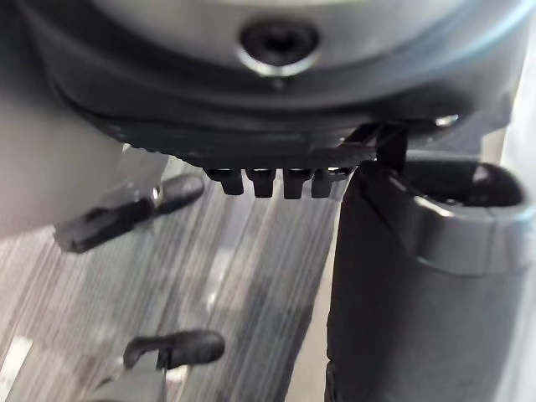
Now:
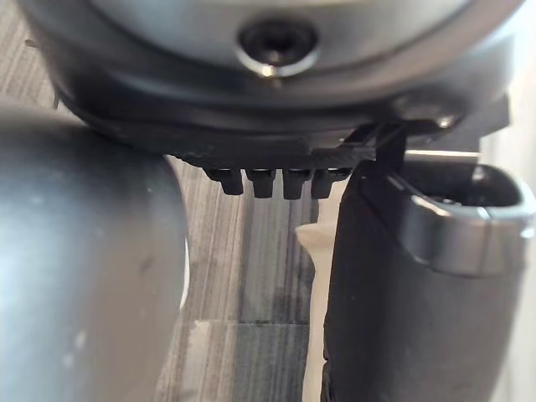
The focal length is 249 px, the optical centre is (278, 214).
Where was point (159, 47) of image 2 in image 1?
on the gripper
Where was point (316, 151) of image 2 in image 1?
on the gripper
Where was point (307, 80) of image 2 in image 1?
moved
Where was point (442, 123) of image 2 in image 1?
moved
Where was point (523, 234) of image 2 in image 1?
moved
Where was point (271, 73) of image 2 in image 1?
moved
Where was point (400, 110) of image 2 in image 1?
on the gripper
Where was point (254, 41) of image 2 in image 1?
on the gripper
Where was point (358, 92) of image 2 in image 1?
moved
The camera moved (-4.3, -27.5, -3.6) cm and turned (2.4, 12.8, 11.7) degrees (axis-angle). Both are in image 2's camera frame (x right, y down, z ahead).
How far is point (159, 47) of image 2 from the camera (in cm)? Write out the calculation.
Same point in image 1: it moves with the camera, so can't triangulate
Estimated depth ~ 4.1 cm
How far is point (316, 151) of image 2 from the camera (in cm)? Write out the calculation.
Same point in image 1: it moves with the camera, so can't triangulate
Estimated depth ~ 7.1 cm
